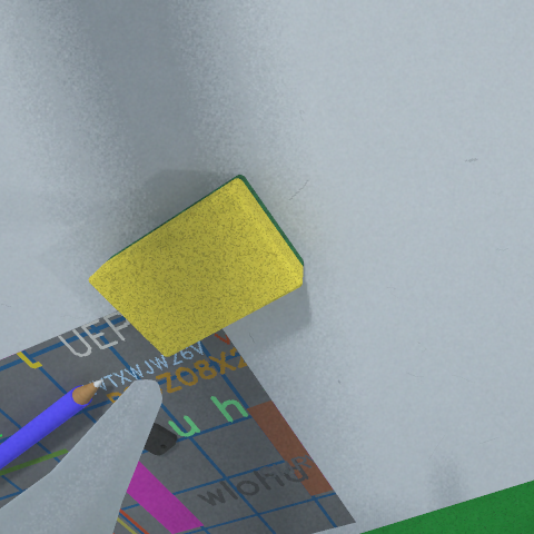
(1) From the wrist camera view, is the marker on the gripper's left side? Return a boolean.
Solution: true
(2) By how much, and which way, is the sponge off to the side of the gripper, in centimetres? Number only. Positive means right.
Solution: -5.8
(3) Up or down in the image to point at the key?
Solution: down
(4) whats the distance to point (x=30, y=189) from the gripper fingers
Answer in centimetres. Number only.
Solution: 18.0
